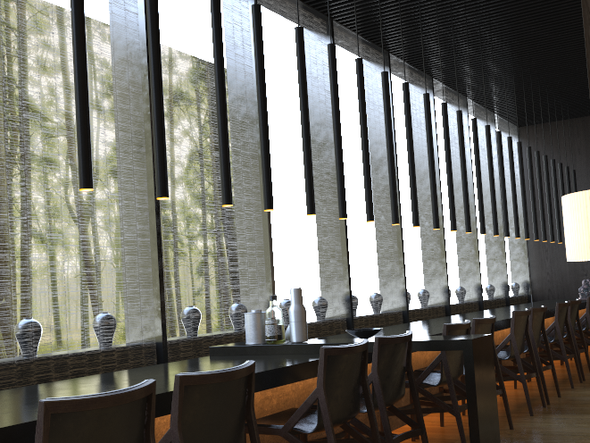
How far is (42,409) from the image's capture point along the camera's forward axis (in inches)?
83.1

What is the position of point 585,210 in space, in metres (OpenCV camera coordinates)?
(0.88, -0.03, 2.39)

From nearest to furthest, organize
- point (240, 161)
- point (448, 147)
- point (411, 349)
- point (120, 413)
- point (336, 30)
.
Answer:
point (120, 413), point (411, 349), point (240, 161), point (448, 147), point (336, 30)

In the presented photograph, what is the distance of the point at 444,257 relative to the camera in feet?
35.4

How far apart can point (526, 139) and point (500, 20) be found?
21.1 feet

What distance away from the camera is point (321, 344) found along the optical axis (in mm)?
4733

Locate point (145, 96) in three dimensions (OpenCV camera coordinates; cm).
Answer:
(-107, -90, 573)

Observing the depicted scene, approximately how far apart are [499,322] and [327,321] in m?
1.66

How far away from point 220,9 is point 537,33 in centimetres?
596

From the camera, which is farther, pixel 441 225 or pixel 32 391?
pixel 441 225

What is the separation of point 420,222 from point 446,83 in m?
2.37

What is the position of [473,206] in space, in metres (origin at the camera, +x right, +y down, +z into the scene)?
(2.75, -0.22, 12.15)

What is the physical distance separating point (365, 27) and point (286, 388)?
5256 mm

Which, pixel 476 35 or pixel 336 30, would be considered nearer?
pixel 336 30

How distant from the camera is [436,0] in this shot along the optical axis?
805 centimetres

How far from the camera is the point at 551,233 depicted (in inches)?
446

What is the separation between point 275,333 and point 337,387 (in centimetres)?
142

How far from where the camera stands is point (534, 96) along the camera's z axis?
12.5 m

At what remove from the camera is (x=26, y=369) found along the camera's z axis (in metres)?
4.60

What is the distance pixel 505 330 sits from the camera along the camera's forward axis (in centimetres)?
870

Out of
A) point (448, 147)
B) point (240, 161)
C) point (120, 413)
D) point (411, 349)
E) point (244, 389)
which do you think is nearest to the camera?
point (120, 413)

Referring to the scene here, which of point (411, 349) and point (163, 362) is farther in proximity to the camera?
point (163, 362)

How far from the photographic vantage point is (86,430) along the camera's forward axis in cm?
223
